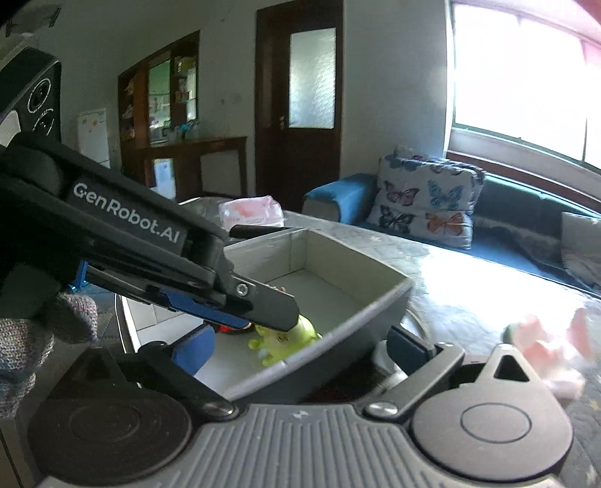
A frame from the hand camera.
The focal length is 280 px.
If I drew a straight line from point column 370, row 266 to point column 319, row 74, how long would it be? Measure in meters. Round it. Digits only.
2.4
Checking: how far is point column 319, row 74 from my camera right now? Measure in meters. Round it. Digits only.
2.1
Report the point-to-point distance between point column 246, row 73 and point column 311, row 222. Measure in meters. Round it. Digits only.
2.3
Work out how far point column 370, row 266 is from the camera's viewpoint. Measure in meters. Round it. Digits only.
0.3
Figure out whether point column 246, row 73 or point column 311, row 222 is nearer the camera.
point column 311, row 222
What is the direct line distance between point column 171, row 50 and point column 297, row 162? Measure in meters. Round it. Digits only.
2.3
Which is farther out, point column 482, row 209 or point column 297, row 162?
point column 297, row 162
